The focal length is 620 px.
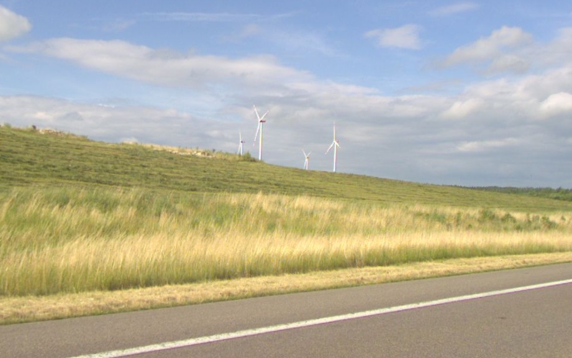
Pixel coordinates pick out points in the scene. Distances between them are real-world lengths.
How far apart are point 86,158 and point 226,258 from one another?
41851 mm

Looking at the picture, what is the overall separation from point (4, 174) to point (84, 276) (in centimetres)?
2514

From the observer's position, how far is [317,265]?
19130 mm

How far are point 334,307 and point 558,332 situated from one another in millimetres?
3460

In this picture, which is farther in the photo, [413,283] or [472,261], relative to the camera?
[472,261]

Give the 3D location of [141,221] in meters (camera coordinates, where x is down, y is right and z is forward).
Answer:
(1.78, -6.37, 26.61)

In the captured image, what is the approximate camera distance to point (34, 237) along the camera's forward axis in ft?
60.6

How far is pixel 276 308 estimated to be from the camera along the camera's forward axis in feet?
34.8

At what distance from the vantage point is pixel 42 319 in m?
8.88

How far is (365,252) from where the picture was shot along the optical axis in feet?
69.7

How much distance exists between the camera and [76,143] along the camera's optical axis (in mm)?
71934

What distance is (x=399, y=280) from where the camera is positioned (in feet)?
53.9

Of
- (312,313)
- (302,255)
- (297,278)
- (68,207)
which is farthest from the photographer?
(68,207)

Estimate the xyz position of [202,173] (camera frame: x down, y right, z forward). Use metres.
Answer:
(-0.58, -8.45, 62.11)

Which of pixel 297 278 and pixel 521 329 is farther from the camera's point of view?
pixel 297 278

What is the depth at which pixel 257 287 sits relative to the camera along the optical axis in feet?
42.9

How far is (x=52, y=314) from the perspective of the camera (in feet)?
29.8

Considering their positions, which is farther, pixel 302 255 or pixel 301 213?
pixel 301 213

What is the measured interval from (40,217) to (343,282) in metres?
13.4

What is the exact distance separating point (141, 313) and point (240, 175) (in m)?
56.7

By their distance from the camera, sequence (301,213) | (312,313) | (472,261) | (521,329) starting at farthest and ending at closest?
(301,213), (472,261), (312,313), (521,329)

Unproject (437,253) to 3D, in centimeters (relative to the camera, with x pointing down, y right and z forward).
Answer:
(277, 564, 2466)

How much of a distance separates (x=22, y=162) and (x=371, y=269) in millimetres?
32506
